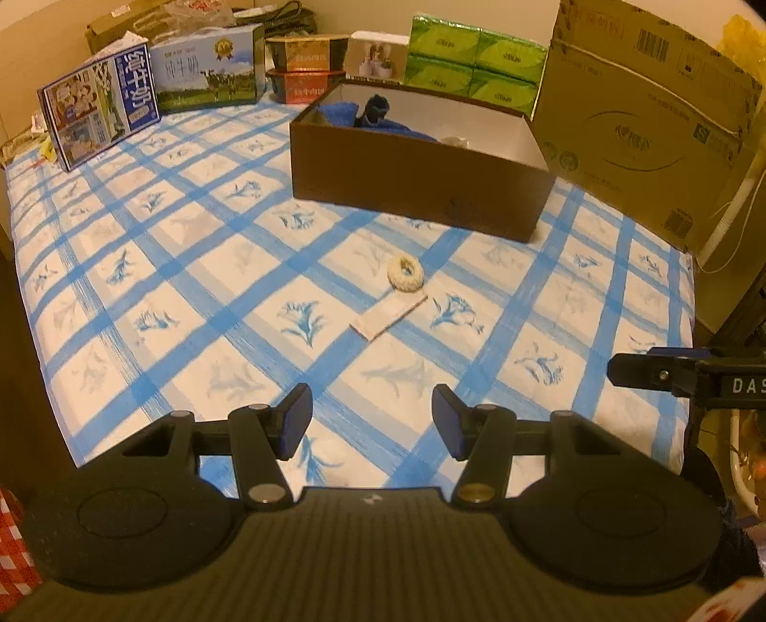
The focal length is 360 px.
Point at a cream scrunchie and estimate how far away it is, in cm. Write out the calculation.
Location: (405, 271)
Edge pixels: (387, 272), (423, 272)
Span in pixels = 423 − 387 = 36 px
Actual span ≈ 3.9 cm
Depth = focal length × actual span / span in pixels = 360 × 3.9 / 36 = 39.0 cm
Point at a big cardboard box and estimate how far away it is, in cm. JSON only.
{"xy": [645, 115], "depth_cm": 41.7}
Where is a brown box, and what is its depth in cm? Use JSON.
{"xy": [493, 186], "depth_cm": 41.3}
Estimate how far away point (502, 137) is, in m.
0.57
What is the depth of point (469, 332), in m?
0.36
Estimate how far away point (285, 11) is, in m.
1.14
